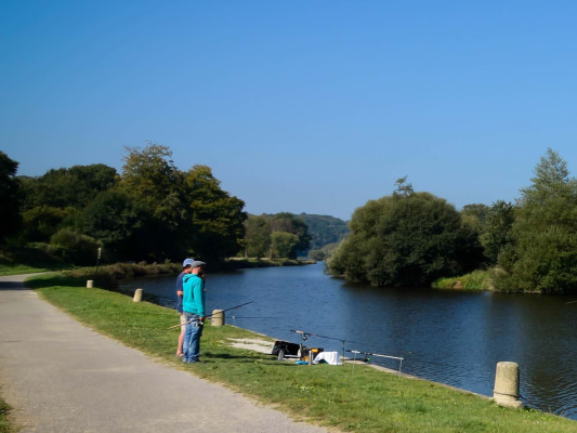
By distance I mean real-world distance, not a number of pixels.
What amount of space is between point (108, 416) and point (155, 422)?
2.02 ft

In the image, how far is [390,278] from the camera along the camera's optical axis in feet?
182

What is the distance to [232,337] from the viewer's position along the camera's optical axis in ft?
57.0

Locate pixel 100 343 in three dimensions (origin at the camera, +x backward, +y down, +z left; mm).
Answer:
(-13100, 2617, 3874)

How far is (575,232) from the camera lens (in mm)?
46526

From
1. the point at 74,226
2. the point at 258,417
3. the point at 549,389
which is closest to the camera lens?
the point at 258,417

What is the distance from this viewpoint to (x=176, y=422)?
7084mm

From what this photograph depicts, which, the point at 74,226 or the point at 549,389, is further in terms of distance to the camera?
the point at 74,226

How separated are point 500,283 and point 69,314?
120 feet

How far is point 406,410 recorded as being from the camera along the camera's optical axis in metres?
8.20

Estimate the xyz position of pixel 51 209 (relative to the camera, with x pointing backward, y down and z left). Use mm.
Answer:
(-70203, -773, 26112)

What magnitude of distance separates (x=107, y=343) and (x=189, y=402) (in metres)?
5.62

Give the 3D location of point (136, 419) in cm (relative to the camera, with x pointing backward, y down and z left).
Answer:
(-716, 228, 170)

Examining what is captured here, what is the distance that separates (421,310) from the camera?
3498 centimetres

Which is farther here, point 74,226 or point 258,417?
point 74,226

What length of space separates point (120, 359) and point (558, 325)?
2266 cm

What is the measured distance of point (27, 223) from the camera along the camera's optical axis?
6370 centimetres

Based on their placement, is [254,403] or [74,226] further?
[74,226]

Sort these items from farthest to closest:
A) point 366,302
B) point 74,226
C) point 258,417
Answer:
point 74,226
point 366,302
point 258,417

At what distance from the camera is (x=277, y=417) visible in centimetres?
743

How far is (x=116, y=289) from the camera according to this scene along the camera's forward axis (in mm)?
43060

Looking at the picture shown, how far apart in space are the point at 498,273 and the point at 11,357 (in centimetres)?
4313

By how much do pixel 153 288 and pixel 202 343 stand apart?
1232 inches
